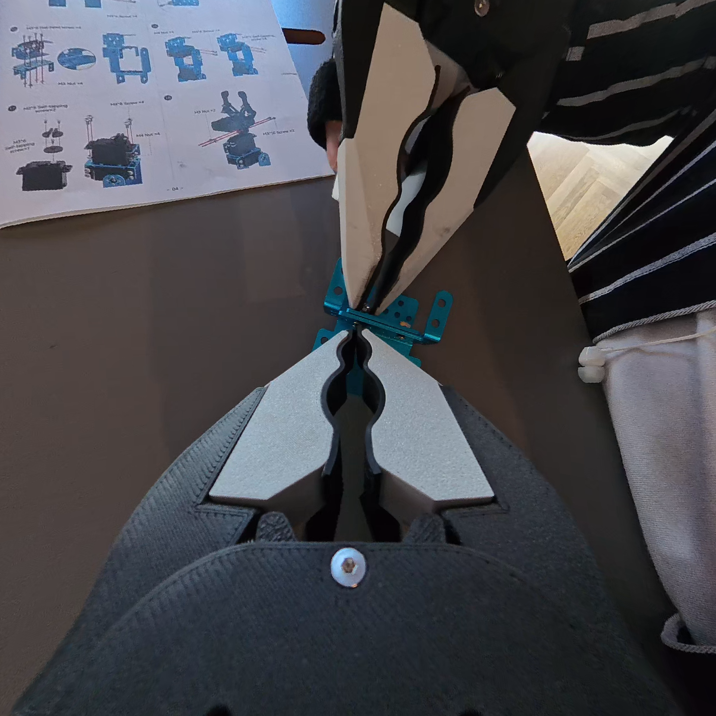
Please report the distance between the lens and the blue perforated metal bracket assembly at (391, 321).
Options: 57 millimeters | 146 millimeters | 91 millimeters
146 millimeters
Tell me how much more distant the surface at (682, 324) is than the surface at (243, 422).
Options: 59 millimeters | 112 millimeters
59 millimeters
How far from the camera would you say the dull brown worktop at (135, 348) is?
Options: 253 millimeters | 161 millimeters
161 millimeters
